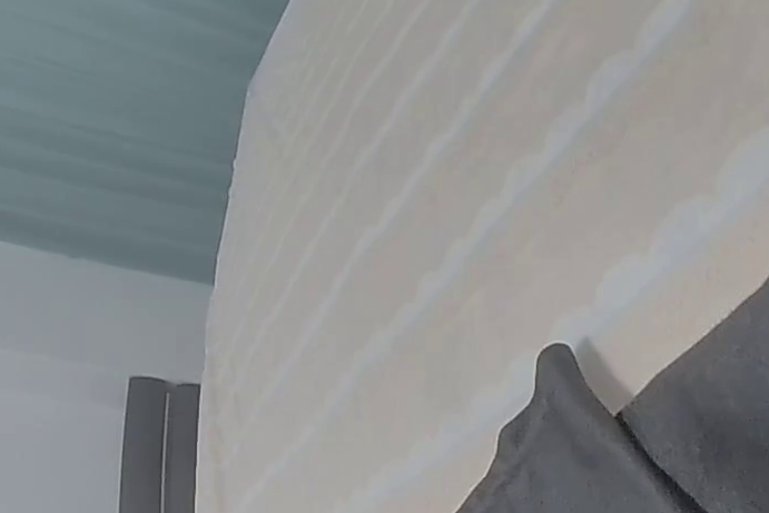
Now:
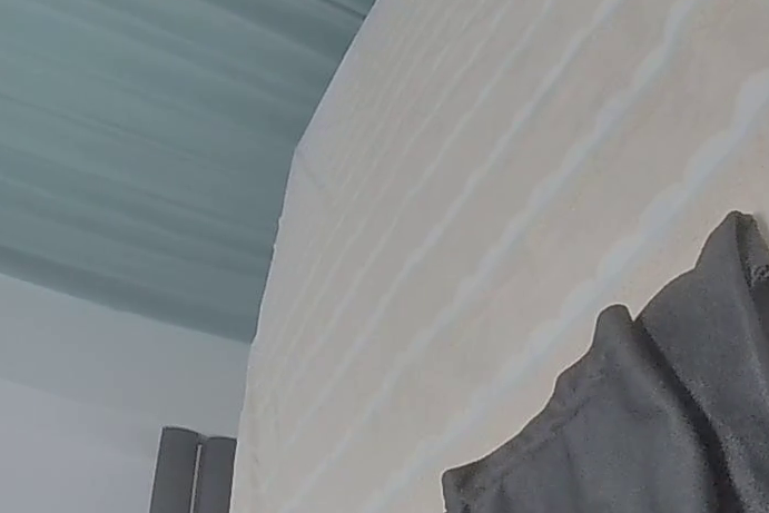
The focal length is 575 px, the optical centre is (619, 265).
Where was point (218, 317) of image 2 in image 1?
[182, 260]
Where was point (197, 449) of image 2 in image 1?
[166, 396]
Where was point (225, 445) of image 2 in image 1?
[191, 398]
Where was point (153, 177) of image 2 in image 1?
[104, 120]
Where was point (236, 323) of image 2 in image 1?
[200, 266]
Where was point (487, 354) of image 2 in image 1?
[457, 376]
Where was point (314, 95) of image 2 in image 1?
[270, 25]
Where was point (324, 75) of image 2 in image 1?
[280, 4]
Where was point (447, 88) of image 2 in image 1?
[405, 28]
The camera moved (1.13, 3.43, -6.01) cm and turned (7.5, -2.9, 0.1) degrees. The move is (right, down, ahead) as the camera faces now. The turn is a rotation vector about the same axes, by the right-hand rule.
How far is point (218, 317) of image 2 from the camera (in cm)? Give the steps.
Same point in image 1: (182, 260)
Lens distortion: too large to triangulate
Depth by eye ≈ 220.9 cm
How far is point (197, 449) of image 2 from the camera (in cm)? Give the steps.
Same point in image 1: (166, 396)
Lens distortion: too large to triangulate
Depth by eye ≈ 191.9 cm
